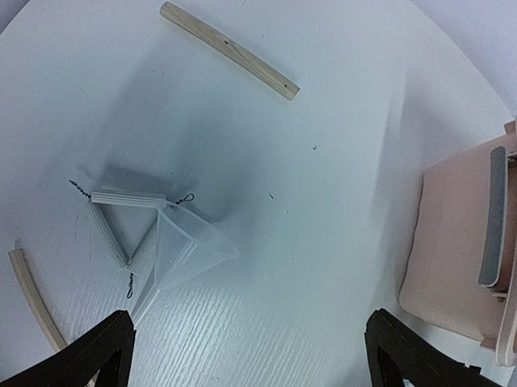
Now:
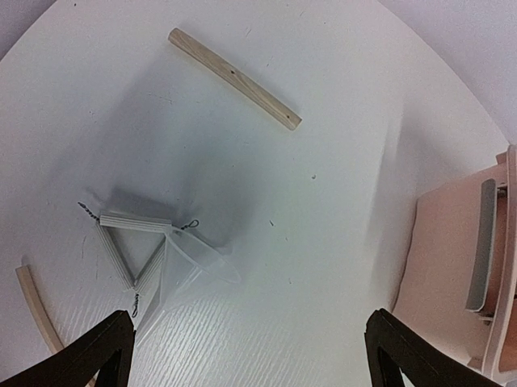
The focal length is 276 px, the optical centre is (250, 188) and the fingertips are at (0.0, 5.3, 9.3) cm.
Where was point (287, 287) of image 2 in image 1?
[289, 263]
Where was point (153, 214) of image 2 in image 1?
[146, 189]
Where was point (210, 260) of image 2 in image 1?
[207, 235]
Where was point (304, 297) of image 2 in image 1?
[307, 274]
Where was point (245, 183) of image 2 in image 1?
[243, 155]
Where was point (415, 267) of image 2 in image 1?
[423, 242]
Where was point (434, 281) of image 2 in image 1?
[443, 257]
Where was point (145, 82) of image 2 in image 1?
[136, 56]
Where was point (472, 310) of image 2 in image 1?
[485, 285]
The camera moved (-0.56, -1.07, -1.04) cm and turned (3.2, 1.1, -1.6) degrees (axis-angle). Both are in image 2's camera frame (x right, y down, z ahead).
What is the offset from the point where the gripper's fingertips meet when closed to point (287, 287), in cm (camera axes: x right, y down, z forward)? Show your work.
In image 1: (289, 263)
Lens distortion: small
Without the rotation = (289, 263) rotated by (-3.2, -1.1, 1.6) degrees = (282, 281)
Shift in y = 281 − 287 = -6 px, too small to triangulate
Depth by eye ≈ 22.9 cm
Right of the camera ≈ 3.2 cm
Down from the camera ≈ 8.6 cm
Offset = (right, down, depth) − fingertips = (3.2, 8.6, 22.9) − (0.0, 5.3, 9.3) = (3.2, 3.3, 13.6) cm
Between the fingers? no
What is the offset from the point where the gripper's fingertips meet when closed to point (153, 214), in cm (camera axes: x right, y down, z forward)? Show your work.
In image 1: (146, 189)
Lens distortion: small
Without the rotation = (146, 189) rotated by (-3.2, -1.1, 1.6) degrees = (140, 201)
Shift in x = 140 − 153 = -13 px
Pixels from centre = 140 − 250 = -110 px
Depth = (focal length × move right − pixels from centre × move ahead) ÷ shift = (276 × (-0.56) − (-110) × (-1.04)) ÷ (-13) = (-154.56 − 114.4) ÷ (-13) = -268.96 ÷ (-13) = 20.7 cm
Right of the camera ≈ -7.7 cm
Down from the camera ≈ 2.0 cm
Offset = (right, down, depth) − fingertips = (-7.7, 2.0, 20.7) − (0.0, 5.3, 9.3) = (-7.7, -3.3, 11.4) cm
Between the fingers? no
